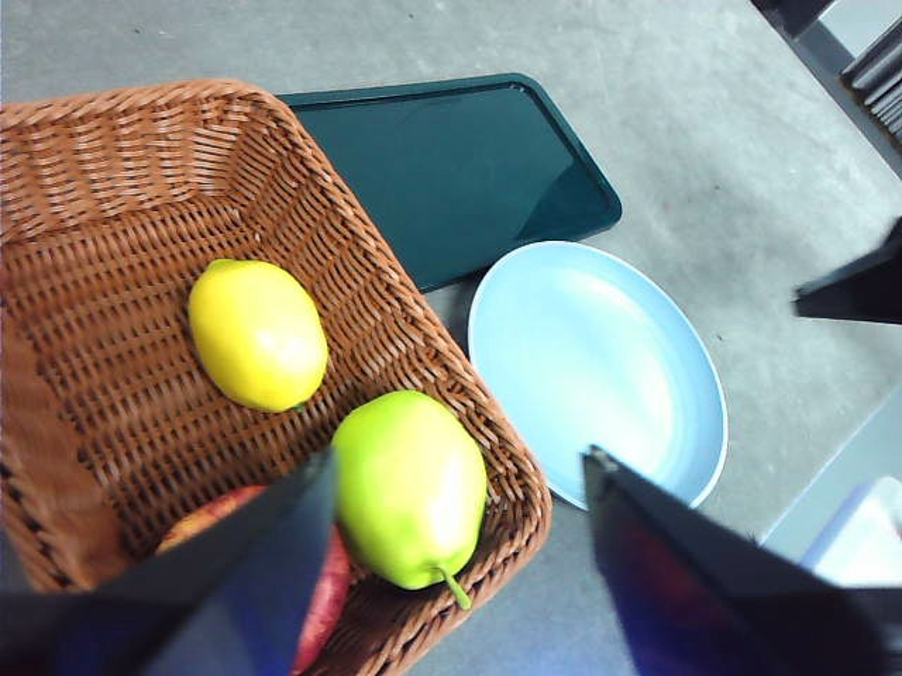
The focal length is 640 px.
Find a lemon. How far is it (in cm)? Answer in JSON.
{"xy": [257, 335], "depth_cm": 28.7}
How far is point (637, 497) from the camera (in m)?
0.095
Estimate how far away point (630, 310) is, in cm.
49.6
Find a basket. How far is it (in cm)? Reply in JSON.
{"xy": [100, 155], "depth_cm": 32.1}
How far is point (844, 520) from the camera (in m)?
0.493
